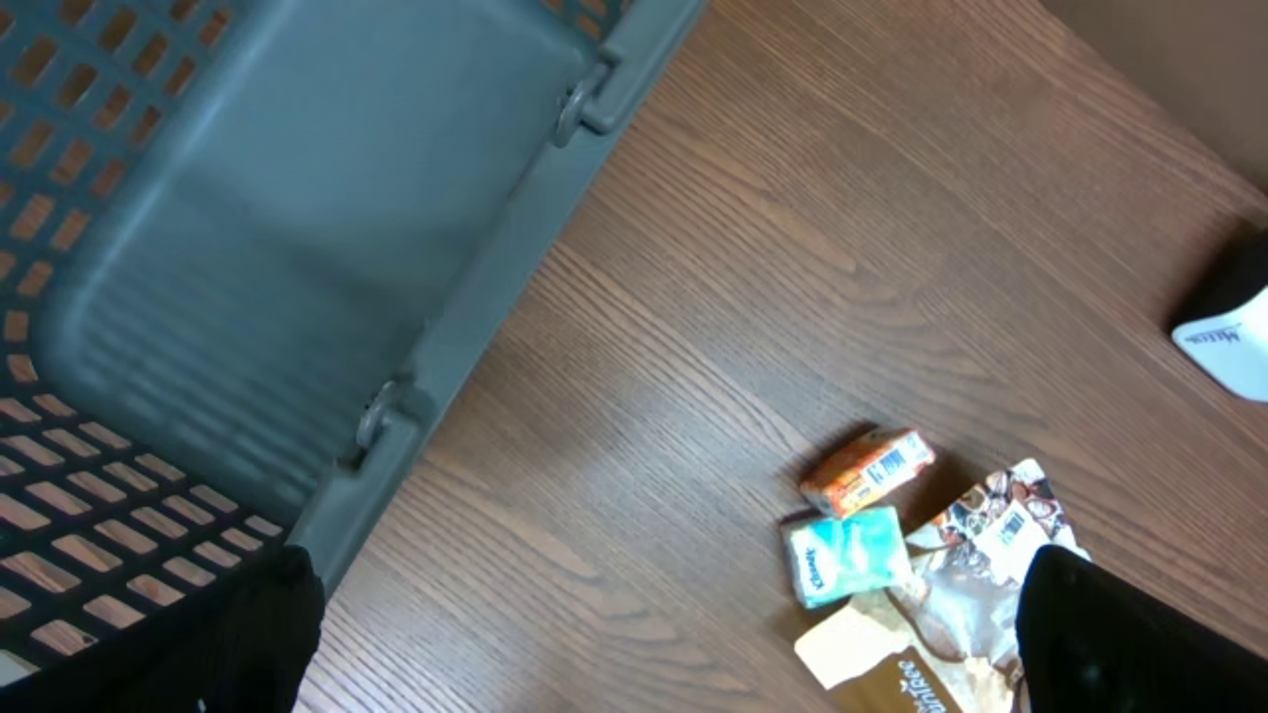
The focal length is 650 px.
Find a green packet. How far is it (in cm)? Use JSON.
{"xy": [846, 553], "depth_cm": 42.5}
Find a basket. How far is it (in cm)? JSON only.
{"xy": [302, 167], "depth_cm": 40.8}
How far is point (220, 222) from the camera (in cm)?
40.1
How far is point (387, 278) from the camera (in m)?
0.411
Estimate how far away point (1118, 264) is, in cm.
48.4
